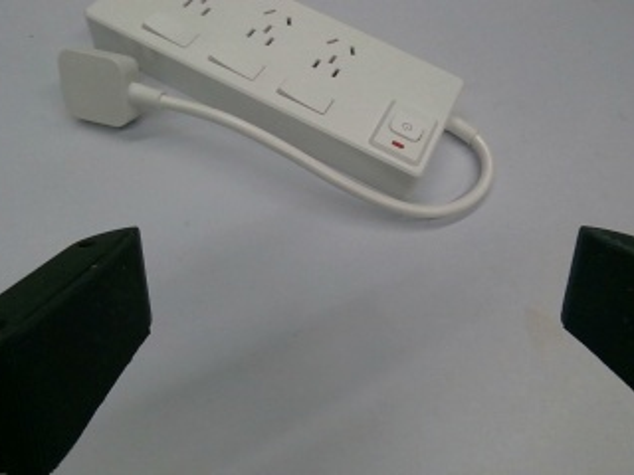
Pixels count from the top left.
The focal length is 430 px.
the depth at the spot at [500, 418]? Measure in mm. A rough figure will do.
The spot at [500, 418] sits about 198mm away.
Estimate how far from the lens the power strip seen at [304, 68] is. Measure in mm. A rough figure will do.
The depth is 250mm.
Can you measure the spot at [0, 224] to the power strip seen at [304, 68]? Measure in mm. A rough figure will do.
Best guess: 177mm.
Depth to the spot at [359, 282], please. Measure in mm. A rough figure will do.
Depth: 220mm.
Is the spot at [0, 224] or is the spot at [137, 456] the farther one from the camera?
I think the spot at [0, 224].
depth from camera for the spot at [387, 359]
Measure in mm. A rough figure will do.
Depth: 204mm.
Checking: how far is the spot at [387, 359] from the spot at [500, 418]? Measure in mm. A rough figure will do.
Best guess: 59mm.
